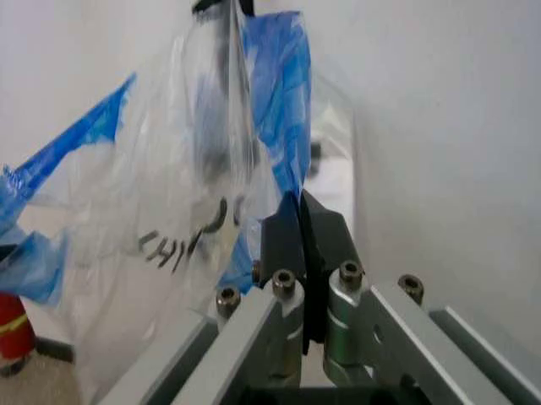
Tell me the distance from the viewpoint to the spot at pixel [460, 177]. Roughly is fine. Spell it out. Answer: Fourteen inches.
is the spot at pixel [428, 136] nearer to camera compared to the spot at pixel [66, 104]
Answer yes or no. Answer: Yes.
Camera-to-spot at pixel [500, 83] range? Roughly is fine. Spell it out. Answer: Twelve inches.
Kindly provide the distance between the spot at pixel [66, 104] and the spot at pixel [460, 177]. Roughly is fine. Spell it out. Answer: Twenty-six inches.
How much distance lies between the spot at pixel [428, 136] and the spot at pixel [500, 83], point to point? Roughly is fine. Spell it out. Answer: Three inches.
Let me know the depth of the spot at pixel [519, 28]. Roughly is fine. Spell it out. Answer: Twelve inches.
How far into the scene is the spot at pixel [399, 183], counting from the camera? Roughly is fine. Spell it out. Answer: Fifteen inches.
